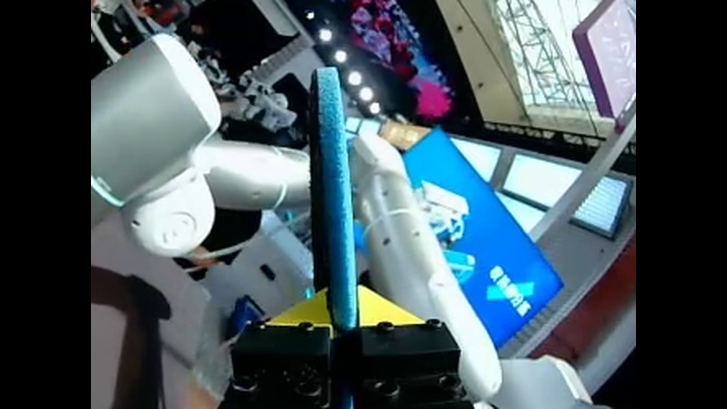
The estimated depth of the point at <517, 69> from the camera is 565 cm.
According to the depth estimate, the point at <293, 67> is 589 cm from the camera.
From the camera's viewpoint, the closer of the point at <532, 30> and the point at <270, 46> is the point at <532, 30>.
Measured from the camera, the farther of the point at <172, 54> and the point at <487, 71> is the point at <487, 71>.
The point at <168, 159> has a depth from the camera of 22 cm.
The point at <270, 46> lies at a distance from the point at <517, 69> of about 461 cm.
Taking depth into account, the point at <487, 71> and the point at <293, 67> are 361 cm apart.
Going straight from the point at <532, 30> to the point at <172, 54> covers 613 cm.
